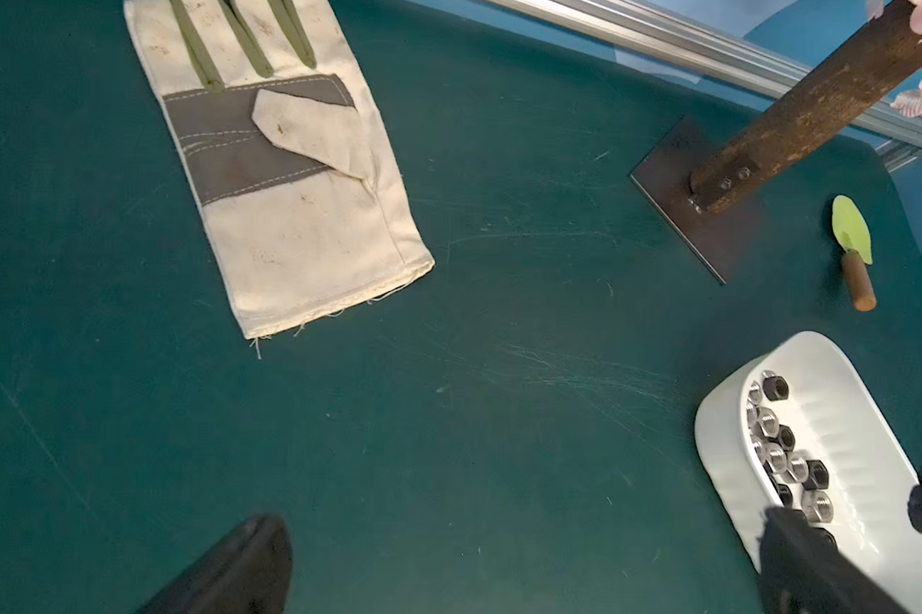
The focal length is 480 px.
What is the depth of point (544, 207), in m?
0.405
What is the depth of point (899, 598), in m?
0.405
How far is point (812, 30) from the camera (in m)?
0.511
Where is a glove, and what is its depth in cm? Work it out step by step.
Location: (256, 75)
Edge pixels: (229, 5), (342, 308)
Apparent size = √((342 − 229)² + (308 − 5)²) = 323 px
Physical size ≈ 22.2 cm
Distance from the camera = focal length × physical size / apparent size = 480 × 22.2 / 323 = 33.0 cm
